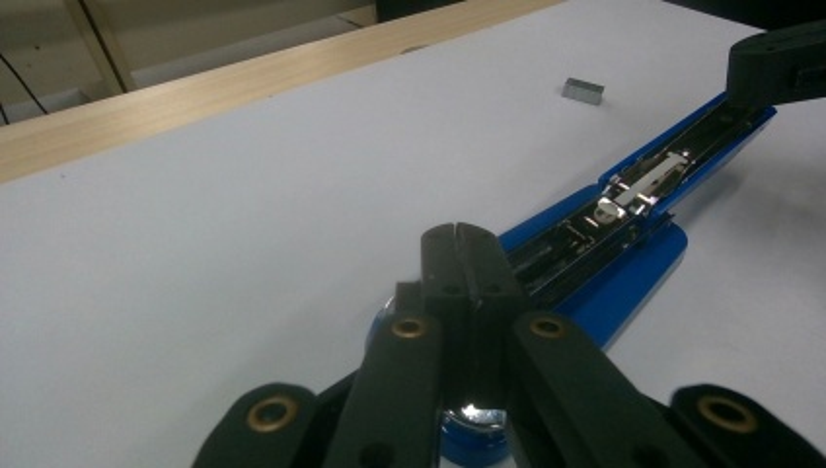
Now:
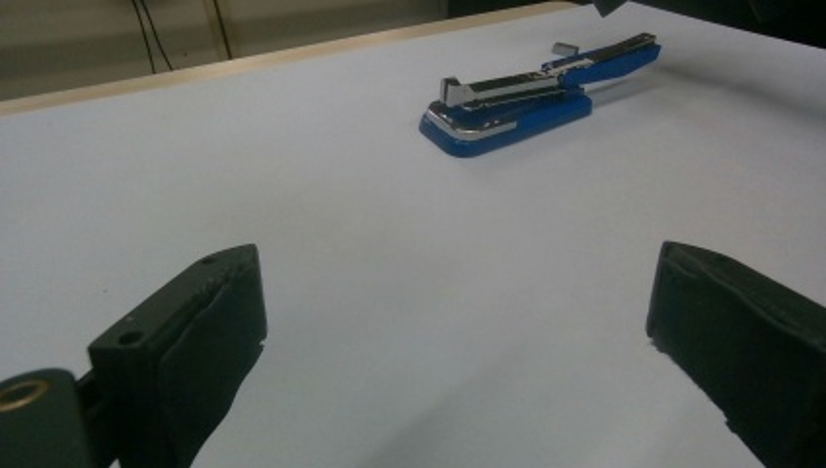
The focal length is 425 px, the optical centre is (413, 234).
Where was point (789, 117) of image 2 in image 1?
out of view
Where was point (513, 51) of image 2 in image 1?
[503, 97]
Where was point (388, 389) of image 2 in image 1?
out of view
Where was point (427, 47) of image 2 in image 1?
[363, 95]
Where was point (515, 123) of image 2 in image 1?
hidden
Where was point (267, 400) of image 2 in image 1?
out of view
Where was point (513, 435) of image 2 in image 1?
out of view
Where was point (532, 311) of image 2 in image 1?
out of view
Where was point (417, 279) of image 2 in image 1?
out of view
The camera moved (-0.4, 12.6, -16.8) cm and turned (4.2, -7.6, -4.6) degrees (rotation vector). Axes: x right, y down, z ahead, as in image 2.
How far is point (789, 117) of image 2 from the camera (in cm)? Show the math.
In image 1: out of view, so can't triangulate
Depth by eye: about 33.4 cm
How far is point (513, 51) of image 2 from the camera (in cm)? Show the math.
In image 1: (503, 97)
Lens distortion: small
Corrected for the turn = (503, 97) rotated by (-4.2, 7.6, 4.6) degrees = (571, 136)
Parallax in y = 136 - 51 = 85 px
Pixels from centre = 136 - 234 = -98 px
Depth = (focal length * move down - pixels from centre * move ahead) / parallax = (425 * 12.6 - (-98) * (-16.8)) / 85 = (5355 - 1646.4) / 85 = 3708.6 / 85 = 43.6 cm
